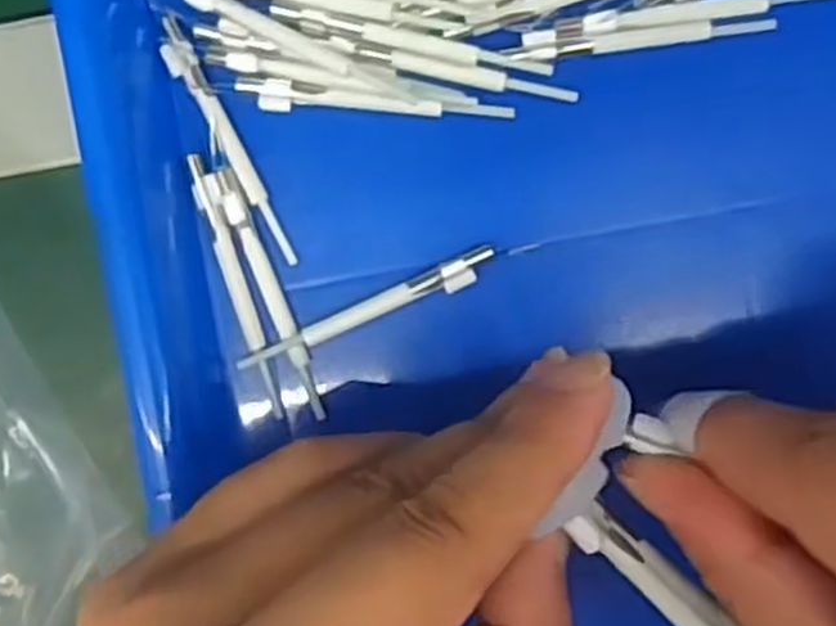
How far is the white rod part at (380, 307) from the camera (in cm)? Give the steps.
Edge pixels: (240, 368), (495, 258)
Physical size ≈ 7.1 cm
Apparent size = √((495 − 240)² + (368 − 258)²) = 278 px
Focal length ≈ 980 px
Depth = focal length × physical size ÷ apparent size = 980 × 7.1 ÷ 278 = 25.0 cm
